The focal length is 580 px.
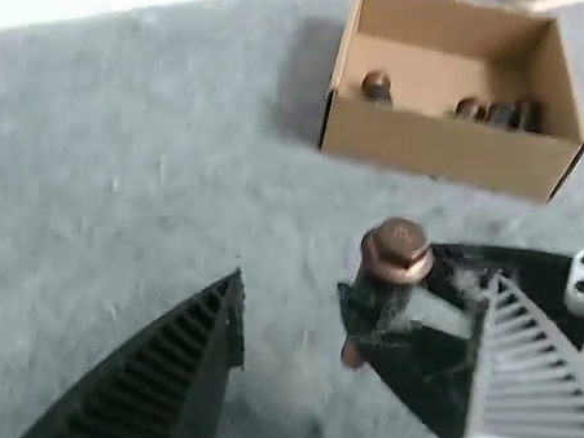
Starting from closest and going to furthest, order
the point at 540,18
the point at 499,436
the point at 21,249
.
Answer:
the point at 499,436
the point at 21,249
the point at 540,18

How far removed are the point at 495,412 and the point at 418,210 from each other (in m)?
0.27

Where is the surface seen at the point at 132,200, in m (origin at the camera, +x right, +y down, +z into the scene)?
(-0.092, -0.011, 0.334)

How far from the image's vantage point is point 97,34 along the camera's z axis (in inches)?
17.08

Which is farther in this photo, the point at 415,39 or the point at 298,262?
the point at 415,39

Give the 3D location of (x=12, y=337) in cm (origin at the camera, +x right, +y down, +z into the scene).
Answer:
(-13.0, 5.5, 27.1)

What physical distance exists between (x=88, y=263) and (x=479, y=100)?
0.901ft

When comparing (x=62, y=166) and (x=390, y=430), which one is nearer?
(x=390, y=430)

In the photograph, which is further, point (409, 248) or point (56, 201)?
point (56, 201)

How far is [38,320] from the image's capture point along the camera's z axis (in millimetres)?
278

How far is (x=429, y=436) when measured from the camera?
0.26 m

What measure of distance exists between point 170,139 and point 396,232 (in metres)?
0.24

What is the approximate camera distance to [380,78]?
404mm

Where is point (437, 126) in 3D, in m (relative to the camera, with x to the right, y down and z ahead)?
(0.085, -0.054, 0.344)

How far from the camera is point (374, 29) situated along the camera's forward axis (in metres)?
0.47

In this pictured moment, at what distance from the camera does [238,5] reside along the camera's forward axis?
48.3 centimetres

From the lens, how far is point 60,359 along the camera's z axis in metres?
0.27

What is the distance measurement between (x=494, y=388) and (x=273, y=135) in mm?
305

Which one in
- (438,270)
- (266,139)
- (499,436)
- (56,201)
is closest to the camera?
(499,436)

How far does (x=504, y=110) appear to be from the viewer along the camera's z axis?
0.40 m

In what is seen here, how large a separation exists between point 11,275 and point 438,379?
0.740 ft

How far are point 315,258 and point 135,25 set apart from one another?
0.25 metres

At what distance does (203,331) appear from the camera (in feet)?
0.37
